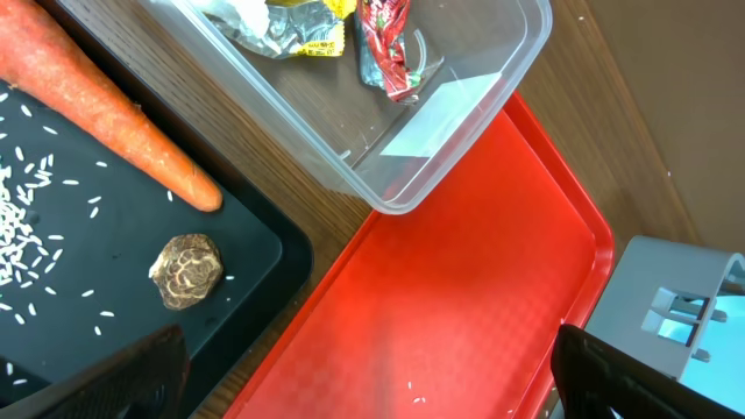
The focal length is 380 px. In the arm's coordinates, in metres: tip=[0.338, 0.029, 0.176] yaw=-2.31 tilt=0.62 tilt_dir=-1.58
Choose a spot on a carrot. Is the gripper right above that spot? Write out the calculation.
Carrot: at (48, 68)
Where the gripper would land: (245, 245)
Error right in the picture ≈ -0.095 m
Error up in the picture ≈ 0.096 m
Picture right, in the arm's axes = (cos(yaw), sin(yaw)) = (cos(-2.31), sin(-2.31)) = (-0.674, -0.739)
Picture up, in the arm's axes = (-sin(yaw), cos(yaw)) = (0.739, -0.674)
Move = error right * picture right + error up * picture up = -0.095 * (-0.674, -0.739) + 0.096 * (0.739, -0.674) = (0.135, 0.006) m
Goal = tip + move = (0.338, 0.029) + (0.135, 0.006) = (0.473, 0.035) m
Distance to move = sqrt(0.135^2 + 0.006^2) = 0.135 m
Lined up (within 0.02 m)? 0.135 >= 0.02, so no
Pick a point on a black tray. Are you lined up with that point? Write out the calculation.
Black tray: at (112, 243)
Where the gripper would land: (245, 245)
Error right in the picture ≈ -0.077 m
Error up in the picture ≈ 0.006 m
Picture right, in the arm's axes = (cos(yaw), sin(yaw)) = (cos(-2.31), sin(-2.31)) = (-0.674, -0.739)
Picture up, in the arm's axes = (-sin(yaw), cos(yaw)) = (0.739, -0.674)
Move = error right * picture right + error up * picture up = -0.077 * (-0.674, -0.739) + 0.006 * (0.739, -0.674) = (0.056, 0.053) m
Goal = tip + move = (0.338, 0.029) + (0.056, 0.053) = (0.394, 0.082) m
Distance to move = sqrt(0.056^2 + 0.053^2) = 0.077 m
Lined up (within 0.02 m)? 0.077 >= 0.02, so no
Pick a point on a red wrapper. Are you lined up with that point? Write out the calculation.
Red wrapper: at (384, 41)
Where the gripper would land: (245, 245)
Error right in the picture ≈ 0.100 m
Error up in the picture ≈ 0.150 m
Picture right, in the arm's axes = (cos(yaw), sin(yaw)) = (cos(-2.31), sin(-2.31)) = (-0.674, -0.739)
Picture up, in the arm's axes = (-sin(yaw), cos(yaw)) = (0.739, -0.674)
Move = error right * picture right + error up * picture up = 0.100 * (-0.674, -0.739) + 0.150 * (0.739, -0.674) = (0.043, -0.175) m
Goal = tip + move = (0.338, 0.029) + (0.043, -0.175) = (0.381, -0.146) m
Distance to move = sqrt(0.043^2 + (-0.175)^2) = 0.180 m
Lined up (within 0.02 m)? 0.180 >= 0.02, so no
